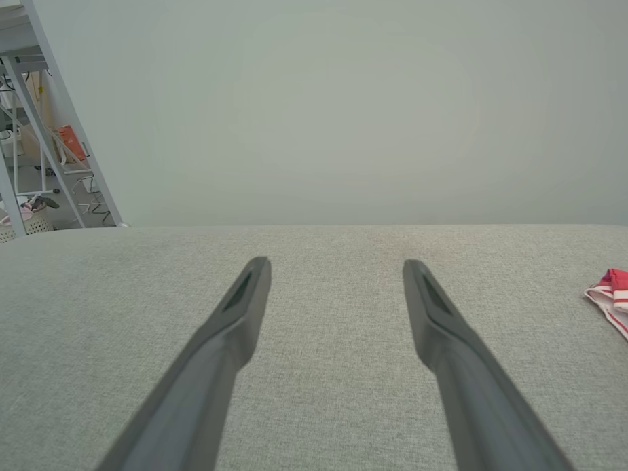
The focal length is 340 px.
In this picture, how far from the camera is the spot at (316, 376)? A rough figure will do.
247 mm
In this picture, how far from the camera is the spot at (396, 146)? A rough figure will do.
610 mm
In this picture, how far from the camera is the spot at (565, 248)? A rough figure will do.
370 mm
